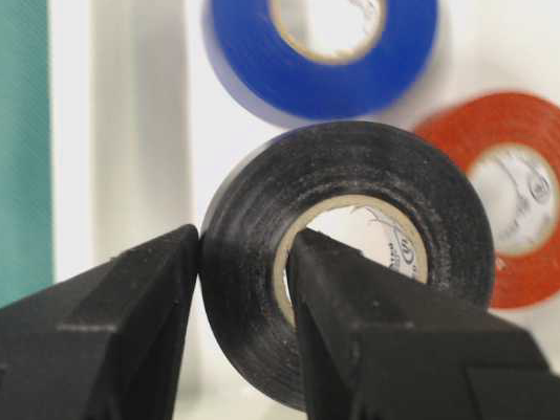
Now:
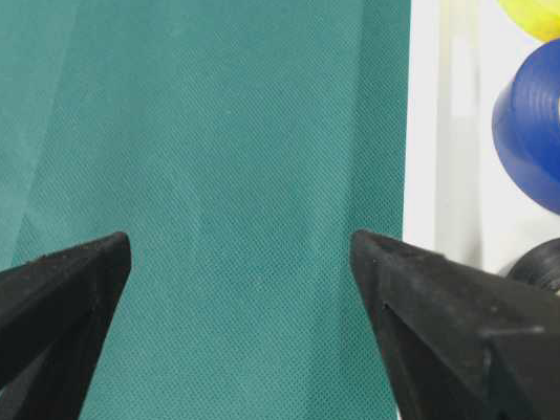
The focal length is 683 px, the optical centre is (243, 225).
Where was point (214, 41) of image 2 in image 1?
out of view
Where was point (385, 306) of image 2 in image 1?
on the gripper
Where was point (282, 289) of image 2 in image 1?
out of view
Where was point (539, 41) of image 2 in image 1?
out of view
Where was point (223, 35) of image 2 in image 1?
out of view
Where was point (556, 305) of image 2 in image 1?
on the gripper
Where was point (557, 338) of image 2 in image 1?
on the gripper
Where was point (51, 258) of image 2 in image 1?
on the gripper
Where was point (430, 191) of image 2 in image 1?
[86, 163]
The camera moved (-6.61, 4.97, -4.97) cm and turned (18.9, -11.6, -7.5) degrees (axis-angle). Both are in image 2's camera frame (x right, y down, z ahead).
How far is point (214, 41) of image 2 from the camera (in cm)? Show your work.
Match in image 1: out of view, so can't triangulate
Estimated depth ~ 28.6 cm
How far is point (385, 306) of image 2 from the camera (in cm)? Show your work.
Match in image 1: it moves with the camera, so can't triangulate
Estimated depth ~ 13.3 cm
